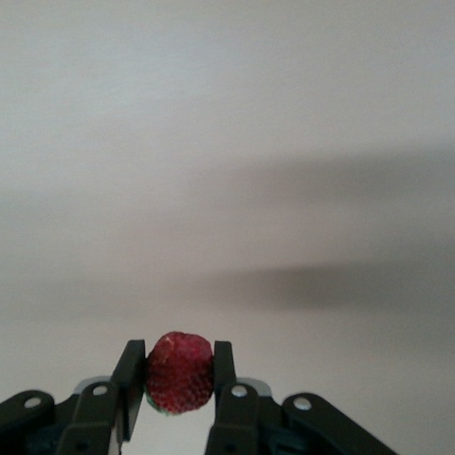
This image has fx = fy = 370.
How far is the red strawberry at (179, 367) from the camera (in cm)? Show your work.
Physical size ≈ 3.2 cm
Edges: (179, 332), (179, 413)
Size in the image = 413 - 332 = 81 px
Distance from the camera = focal length × physical size / size in the image = 370 × 3.2 / 81 = 14.6 cm
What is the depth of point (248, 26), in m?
0.234
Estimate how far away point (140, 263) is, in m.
0.293
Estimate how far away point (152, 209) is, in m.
0.279
